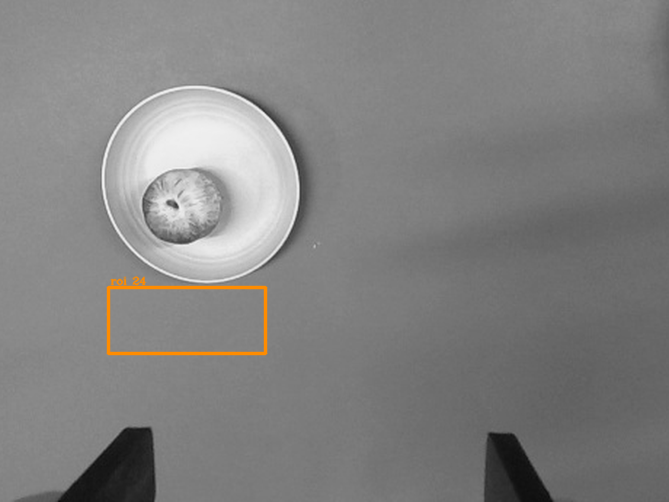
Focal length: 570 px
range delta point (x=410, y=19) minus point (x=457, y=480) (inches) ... -4.8
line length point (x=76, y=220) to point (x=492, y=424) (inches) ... 20.4
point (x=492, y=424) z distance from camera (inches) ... 25.6
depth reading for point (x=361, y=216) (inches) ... 23.5
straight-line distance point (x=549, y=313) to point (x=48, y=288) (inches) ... 21.8
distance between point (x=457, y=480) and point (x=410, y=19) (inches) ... 20.6
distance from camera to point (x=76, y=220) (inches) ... 23.9
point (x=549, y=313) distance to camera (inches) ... 24.3
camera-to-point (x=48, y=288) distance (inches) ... 24.7
